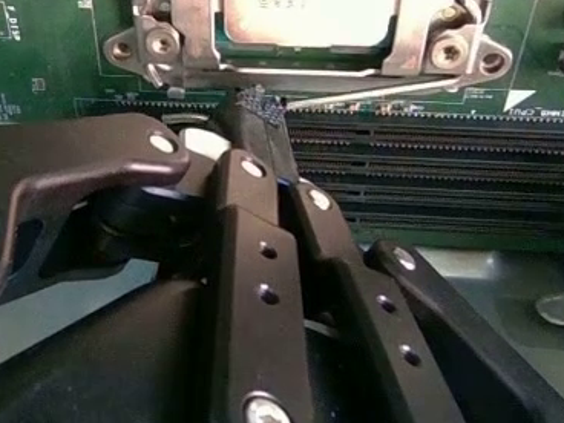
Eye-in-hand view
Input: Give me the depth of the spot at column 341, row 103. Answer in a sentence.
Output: The camera sees the spot at column 341, row 103 at a depth of 16.2 cm.
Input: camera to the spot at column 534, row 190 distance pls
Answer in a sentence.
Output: The estimated depth of the spot at column 534, row 190 from the camera is 17.9 cm.
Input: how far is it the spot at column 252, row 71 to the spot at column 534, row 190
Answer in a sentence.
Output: The distance from the spot at column 252, row 71 to the spot at column 534, row 190 is 8.7 cm.
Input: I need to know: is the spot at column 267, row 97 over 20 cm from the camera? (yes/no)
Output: No.
